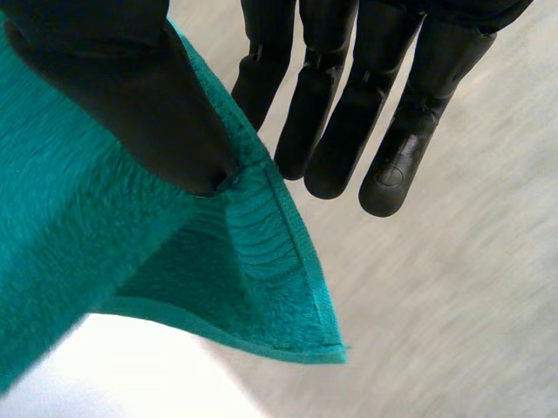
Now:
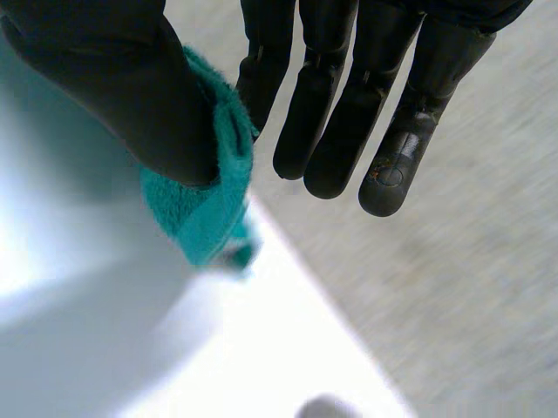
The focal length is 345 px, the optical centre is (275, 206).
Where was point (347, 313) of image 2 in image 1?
[250, 392]
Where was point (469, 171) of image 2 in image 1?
[334, 259]
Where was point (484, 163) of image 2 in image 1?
[345, 252]
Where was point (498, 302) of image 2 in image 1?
[371, 370]
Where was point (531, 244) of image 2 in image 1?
[389, 317]
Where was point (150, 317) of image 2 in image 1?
out of view
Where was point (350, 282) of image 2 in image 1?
[249, 363]
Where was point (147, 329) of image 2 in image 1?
out of view
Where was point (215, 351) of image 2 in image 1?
out of view
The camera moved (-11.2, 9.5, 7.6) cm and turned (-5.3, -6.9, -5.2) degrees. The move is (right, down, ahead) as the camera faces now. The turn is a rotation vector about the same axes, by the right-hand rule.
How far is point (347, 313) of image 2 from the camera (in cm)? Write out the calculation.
In image 1: (250, 392)
Lens distortion: small
Corrected for the turn = (250, 392) rotated by (5.3, 6.9, 5.2) degrees = (277, 351)
Parallax in x = 277 − 347 = -70 px
Pixels from centre = 277 − 275 = 2 px
Depth = (focal length × move right − pixels from centre × move ahead) ÷ parallax = (345 × (-11.2) − 2 × 7.6) ÷ (-70) = (-3864 − 15.2) ÷ (-70) = -3879.2 ÷ (-70) = 55.4 cm
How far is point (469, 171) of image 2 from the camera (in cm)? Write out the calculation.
In image 1: (334, 259)
Lens distortion: small
Corrected for the turn = (334, 259) rotated by (5.3, 6.9, 5.2) degrees = (373, 235)
Parallax in x = 373 − 469 = -96 px
Pixels from centre = 373 − 275 = 98 px
Depth = (focal length × move right − pixels from centre × move ahead) ÷ parallax = (345 × (-11.2) − 98 × 7.6) ÷ (-96) = (-3864 − 744.8) ÷ (-96) = -4608.8 ÷ (-96) = 48.0 cm
